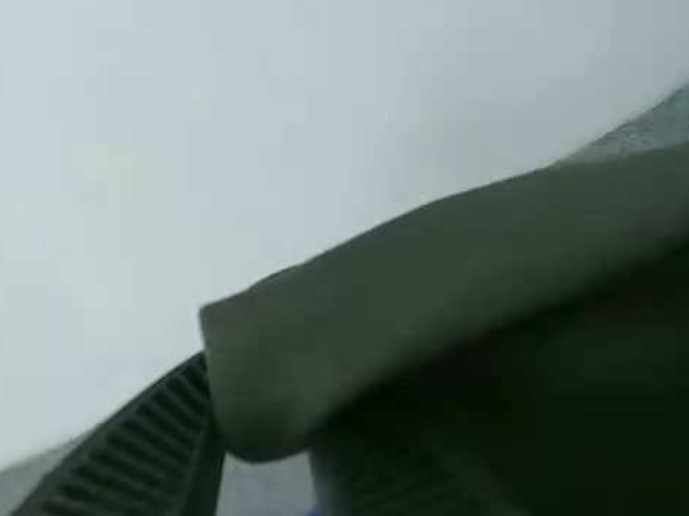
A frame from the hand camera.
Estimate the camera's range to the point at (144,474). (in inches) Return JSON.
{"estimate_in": 3.6}
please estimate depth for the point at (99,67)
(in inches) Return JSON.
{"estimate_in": 14.6}
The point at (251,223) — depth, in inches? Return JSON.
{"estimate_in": 19.4}
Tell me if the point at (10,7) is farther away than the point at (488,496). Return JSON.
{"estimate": true}
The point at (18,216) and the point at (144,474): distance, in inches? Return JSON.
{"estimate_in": 14.8}
